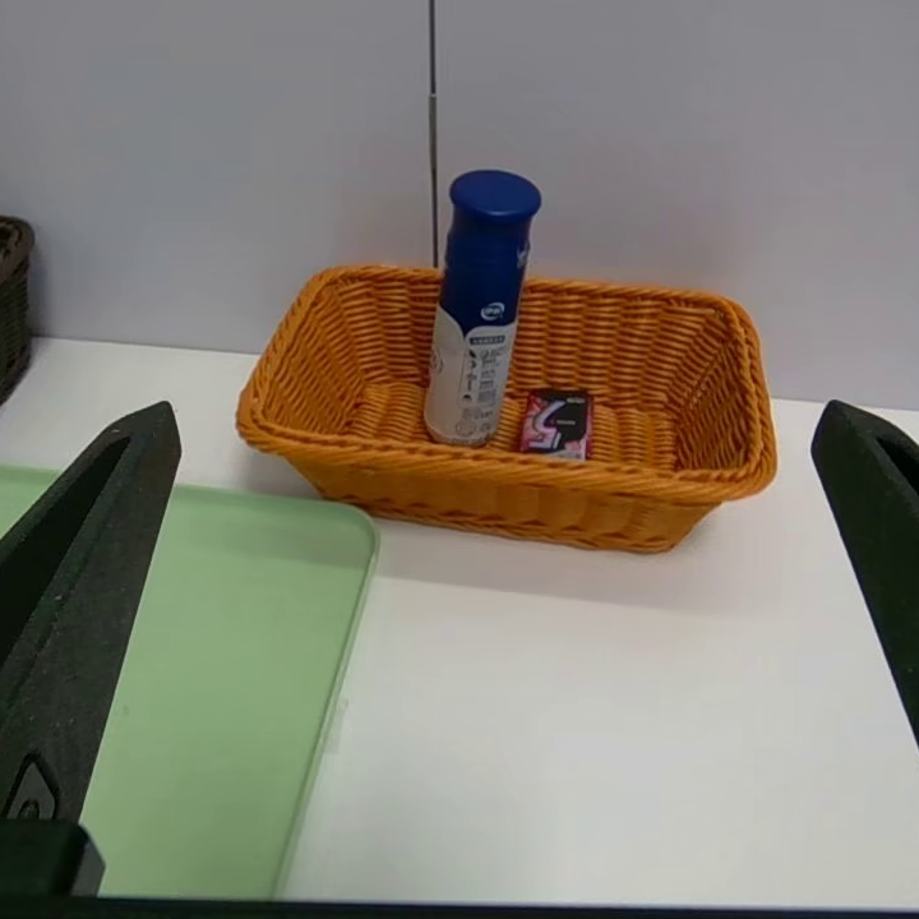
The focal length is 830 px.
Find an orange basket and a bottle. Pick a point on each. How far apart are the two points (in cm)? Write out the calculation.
Orange basket: pixel (655, 346), depth ≈ 56.5 cm
Bottle: pixel (497, 195), depth ≈ 45.7 cm
Gap in the image plane ≈ 13.5 cm
Depth gap = 56.5 - 45.7 = 10.8 cm
Distance = √(gap in the image plane² + depth gap²) = √(13.5² + 10.8²) = 17.3 cm
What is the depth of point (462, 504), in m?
0.491
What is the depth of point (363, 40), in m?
0.498
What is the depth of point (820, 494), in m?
0.554
